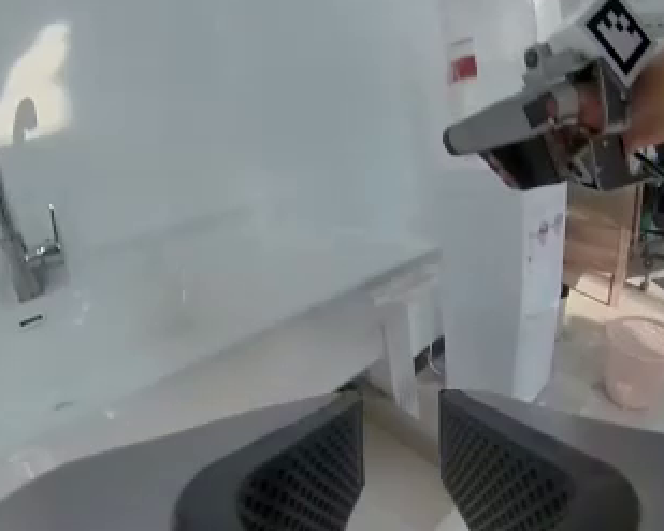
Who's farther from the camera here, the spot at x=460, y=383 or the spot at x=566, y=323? The spot at x=566, y=323.
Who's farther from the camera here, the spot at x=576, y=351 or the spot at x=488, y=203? The spot at x=576, y=351.
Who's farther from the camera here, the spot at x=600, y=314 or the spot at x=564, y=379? The spot at x=600, y=314.
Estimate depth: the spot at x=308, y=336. 340 mm.
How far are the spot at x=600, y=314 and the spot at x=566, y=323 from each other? 224 mm.
